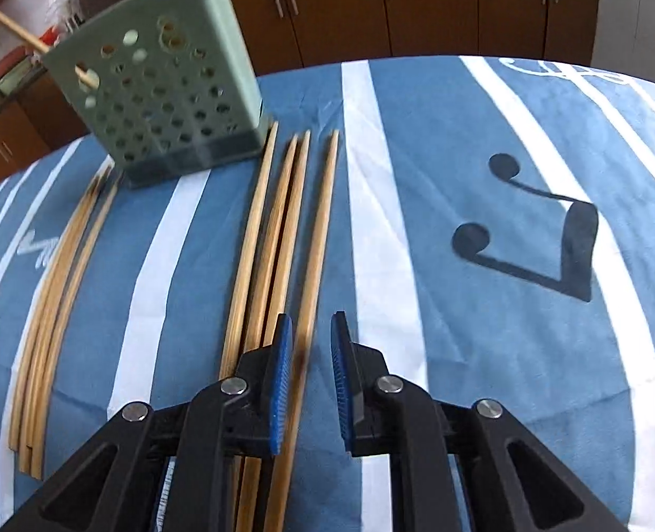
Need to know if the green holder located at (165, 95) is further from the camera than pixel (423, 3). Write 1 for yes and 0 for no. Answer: 0
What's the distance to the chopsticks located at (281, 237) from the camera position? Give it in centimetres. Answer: about 18.0 centimetres
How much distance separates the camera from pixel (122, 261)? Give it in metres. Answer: about 0.192 metres
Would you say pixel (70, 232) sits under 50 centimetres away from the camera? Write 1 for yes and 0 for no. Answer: 1
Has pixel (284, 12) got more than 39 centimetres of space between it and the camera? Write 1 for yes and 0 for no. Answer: 1
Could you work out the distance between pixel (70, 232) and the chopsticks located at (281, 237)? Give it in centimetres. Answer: about 20.7 centimetres
